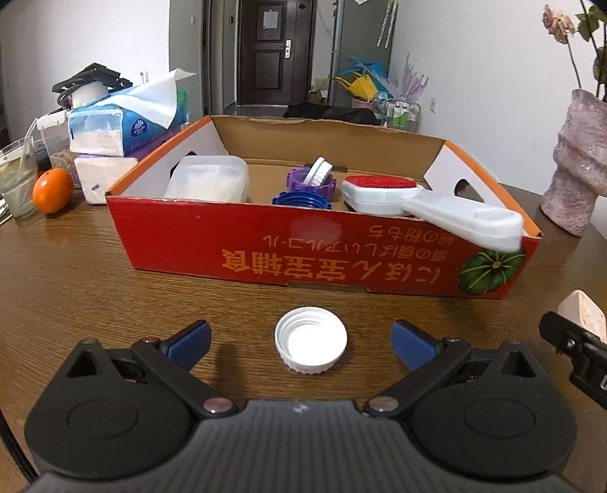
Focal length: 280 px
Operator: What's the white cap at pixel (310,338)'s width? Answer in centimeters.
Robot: 4.1 cm
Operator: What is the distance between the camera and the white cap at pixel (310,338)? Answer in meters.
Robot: 0.159 m
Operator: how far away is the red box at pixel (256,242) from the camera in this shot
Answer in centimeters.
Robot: 17.8 cm
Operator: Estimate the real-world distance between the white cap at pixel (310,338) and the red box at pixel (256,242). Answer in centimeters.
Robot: 6.8 cm
